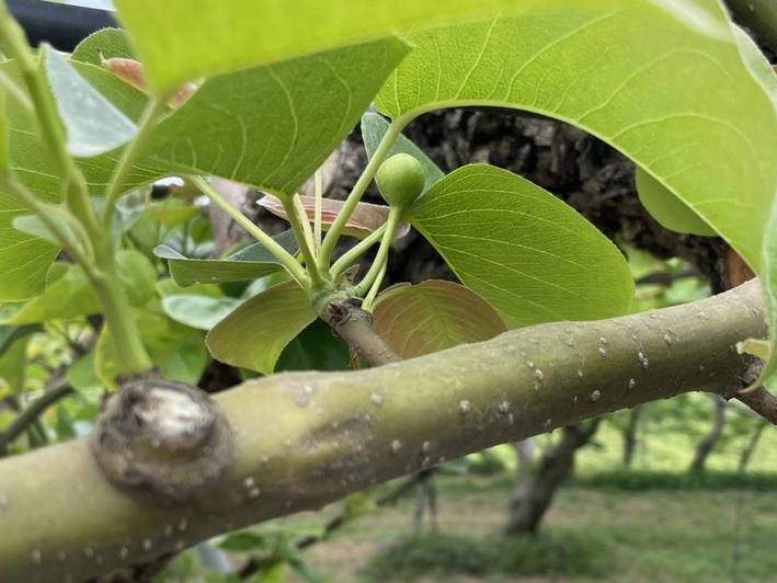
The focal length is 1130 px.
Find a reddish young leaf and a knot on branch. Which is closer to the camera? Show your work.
Reddish young leaf: pixel (331, 209), depth: about 35.3 cm
Knot on branch: pixel (162, 439), depth: about 19.2 cm
Depths: 19.2 < 35.3
Answer: knot on branch
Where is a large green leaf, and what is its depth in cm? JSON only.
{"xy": [663, 134], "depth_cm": 23.3}
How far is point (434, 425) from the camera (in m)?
0.218
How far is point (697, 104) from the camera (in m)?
0.222
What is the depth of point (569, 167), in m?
0.490
